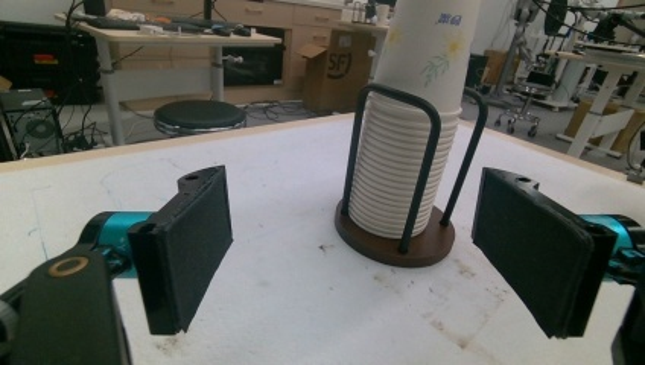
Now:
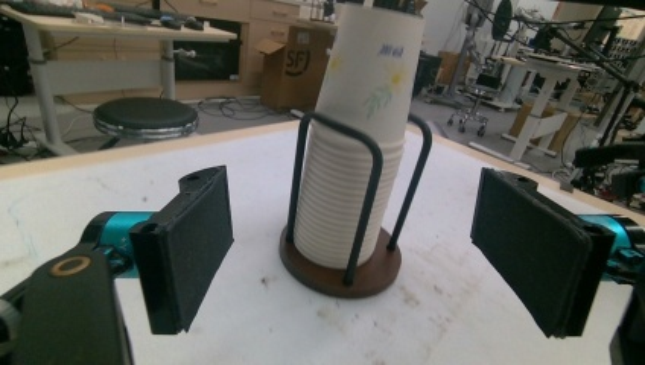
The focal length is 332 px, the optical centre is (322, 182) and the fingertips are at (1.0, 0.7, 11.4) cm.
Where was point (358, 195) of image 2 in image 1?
[414, 164]
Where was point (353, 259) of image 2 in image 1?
[408, 229]
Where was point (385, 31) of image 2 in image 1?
[444, 4]
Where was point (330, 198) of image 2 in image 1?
[387, 167]
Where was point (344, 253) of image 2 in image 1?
[399, 222]
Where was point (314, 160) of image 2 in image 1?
[371, 131]
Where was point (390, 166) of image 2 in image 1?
[447, 135]
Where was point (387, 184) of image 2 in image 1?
[443, 154]
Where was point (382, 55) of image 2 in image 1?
[440, 24]
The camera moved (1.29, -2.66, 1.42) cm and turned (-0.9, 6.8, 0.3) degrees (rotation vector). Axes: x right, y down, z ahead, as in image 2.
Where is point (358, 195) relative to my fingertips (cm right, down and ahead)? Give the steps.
In image 1: (414, 164)
Lens distortion: small
Corrected for the turn = (414, 164) rotated by (0.9, -6.8, -0.3) degrees = (373, 159)
Parallax in y = 159 − 195 = -36 px
Pixels from centre = 159 − 182 = -23 px
Depth = (focal length × move down − pixels from centre × move ahead) ÷ parallax = (332 × (-2.66) − (-23) × 1.42) ÷ (-36) = (-883.12 − (-32.66)) ÷ (-36) = -850.46 ÷ (-36) = 23.6 cm
Right of the camera = (x − centre x) × depth ÷ focal length = (358 − 322) × 23.6 ÷ 332 = 2.6 cm
Down from the camera = (y − centre y) × depth ÷ focal length = (195 − 182) × 23.6 ÷ 332 = 0.9 cm
Offset = (right, down, depth) − fingertips = (2.6, 0.9, 23.6) − (1.0, 0.7, 11.4) = (1.6, 0.2, 12.2) cm
Between the fingers? no
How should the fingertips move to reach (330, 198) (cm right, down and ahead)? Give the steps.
In image 1: (387, 167)
Lens distortion: small
Corrected for the turn = (387, 167) rotated by (0.9, -6.8, -0.3) degrees = (347, 162)
Parallax in y = 162 − 198 = -36 px
Pixels from centre = 162 − 182 = -20 px
Depth = (focal length × move down − pixels from centre × move ahead) ÷ parallax = (332 × (-2.66) − (-20) × 1.42) ÷ (-36) = (-883.12 − (-28.4)) ÷ (-36) = -854.72 ÷ (-36) = 23.7 cm
Right of the camera = (x − centre x) × depth ÷ focal length = (330 − 322) × 23.7 ÷ 332 = 0.6 cm
Down from the camera = (y − centre y) × depth ÷ focal length = (198 − 182) × 23.7 ÷ 332 = 1.1 cm
Offset = (right, down, depth) − fingertips = (0.6, 1.1, 23.7) − (1.0, 0.7, 11.4) = (-0.4, 0.4, 12.3) cm
Between the fingers? no
